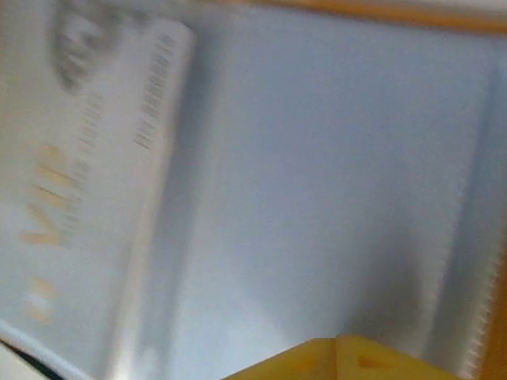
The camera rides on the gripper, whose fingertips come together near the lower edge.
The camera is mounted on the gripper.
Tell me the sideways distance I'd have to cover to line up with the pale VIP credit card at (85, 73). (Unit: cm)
5.8 cm left.
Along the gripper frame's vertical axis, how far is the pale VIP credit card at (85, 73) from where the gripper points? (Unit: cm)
4.3 cm up.
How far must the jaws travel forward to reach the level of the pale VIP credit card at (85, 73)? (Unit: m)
0.048 m.
